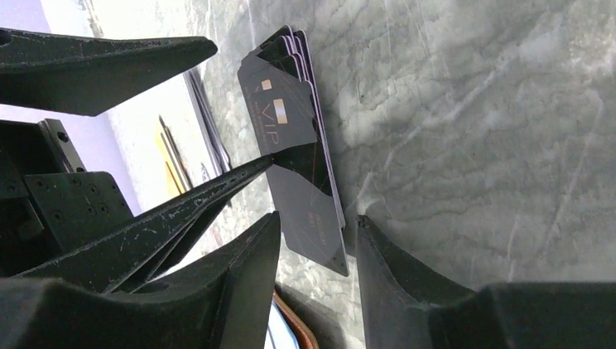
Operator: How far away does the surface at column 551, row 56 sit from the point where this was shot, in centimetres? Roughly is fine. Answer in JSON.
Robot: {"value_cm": 8}
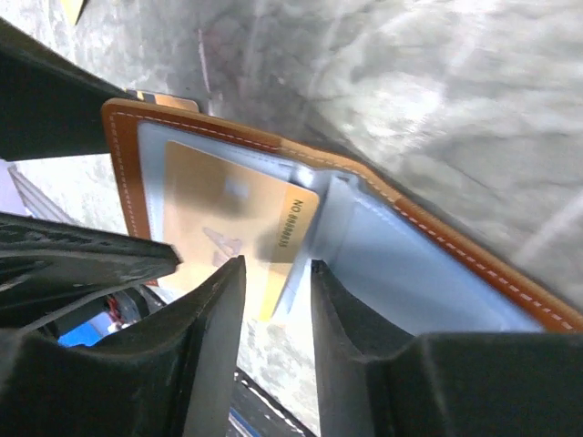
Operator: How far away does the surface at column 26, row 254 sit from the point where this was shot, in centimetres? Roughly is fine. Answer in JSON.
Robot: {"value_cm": 11}
